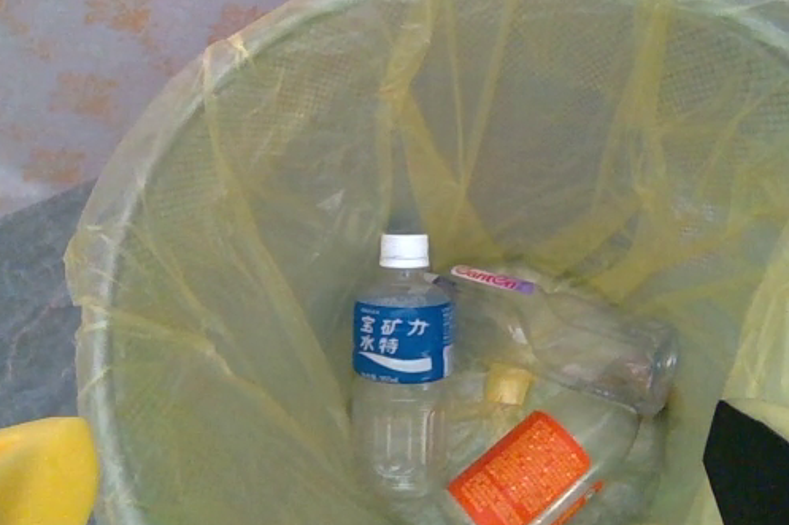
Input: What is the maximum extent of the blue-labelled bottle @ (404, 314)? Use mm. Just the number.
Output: 159
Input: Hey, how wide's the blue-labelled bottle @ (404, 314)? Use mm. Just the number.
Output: 58
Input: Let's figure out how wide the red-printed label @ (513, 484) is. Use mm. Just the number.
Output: 45
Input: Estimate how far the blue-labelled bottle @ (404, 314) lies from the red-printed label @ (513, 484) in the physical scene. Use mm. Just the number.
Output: 114
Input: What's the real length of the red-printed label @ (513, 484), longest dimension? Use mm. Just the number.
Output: 74
